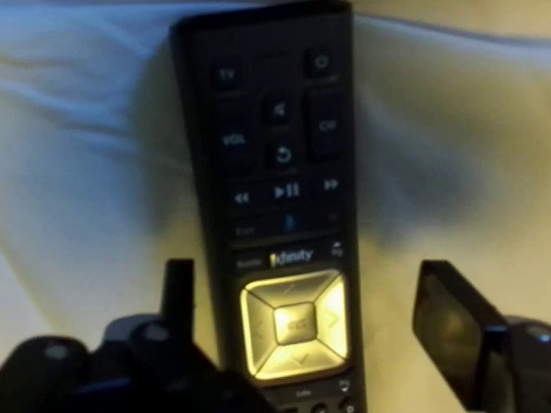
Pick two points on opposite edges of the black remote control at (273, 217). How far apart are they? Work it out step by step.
True size ~ 4.2 cm
Edges: (202, 220), (355, 214)
Size in pixels = sqrt((355 - 202)**2 + (220 - 214)**2) = 153 px
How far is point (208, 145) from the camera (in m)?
0.163
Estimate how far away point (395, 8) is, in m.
0.172
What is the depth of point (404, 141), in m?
0.180
